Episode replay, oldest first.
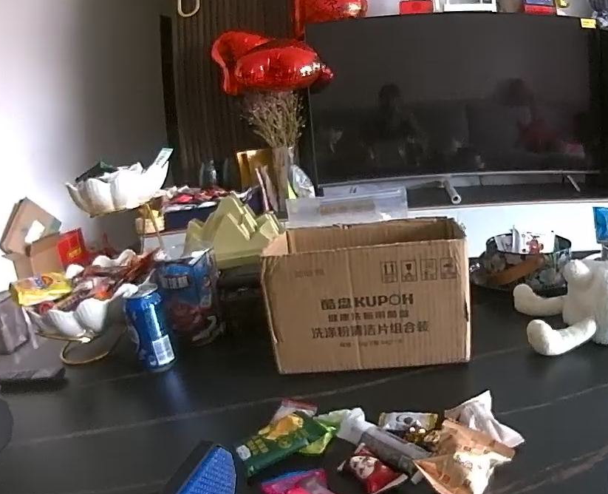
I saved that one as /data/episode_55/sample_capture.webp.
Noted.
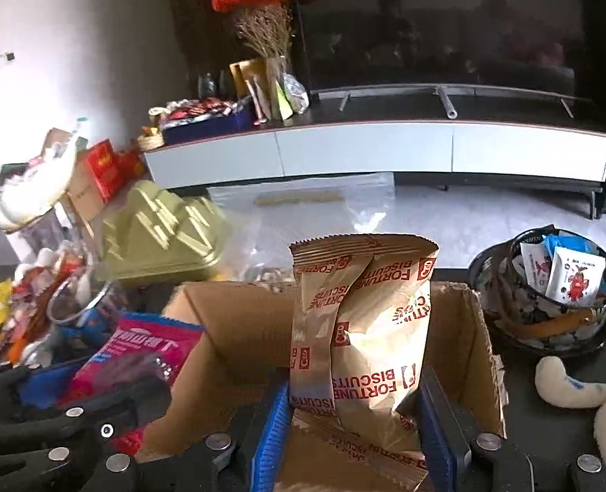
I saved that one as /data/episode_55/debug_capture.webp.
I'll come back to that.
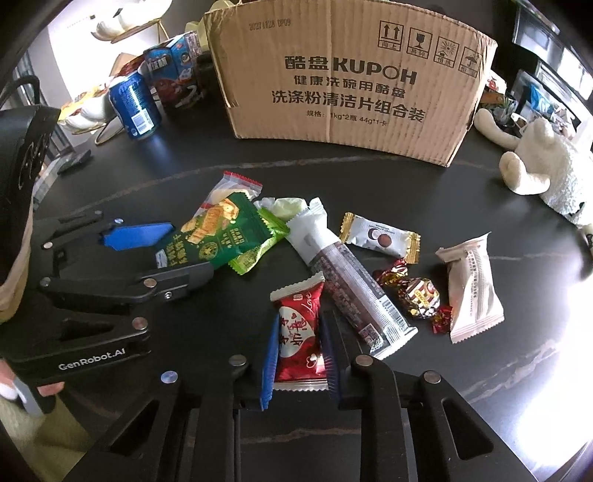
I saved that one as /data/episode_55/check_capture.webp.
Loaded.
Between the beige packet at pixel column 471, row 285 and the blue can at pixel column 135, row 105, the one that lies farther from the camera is the blue can.
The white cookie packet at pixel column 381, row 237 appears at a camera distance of 0.146 metres.
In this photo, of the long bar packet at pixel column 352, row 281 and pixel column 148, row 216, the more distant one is pixel column 148, row 216.
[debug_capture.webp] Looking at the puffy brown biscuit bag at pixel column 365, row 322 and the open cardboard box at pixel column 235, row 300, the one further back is the open cardboard box.
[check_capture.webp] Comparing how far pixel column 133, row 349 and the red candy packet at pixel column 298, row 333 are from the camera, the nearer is pixel column 133, row 349.
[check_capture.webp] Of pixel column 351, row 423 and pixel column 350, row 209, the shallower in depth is pixel column 351, row 423.
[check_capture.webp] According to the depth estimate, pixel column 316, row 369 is 0.105 metres from the camera.
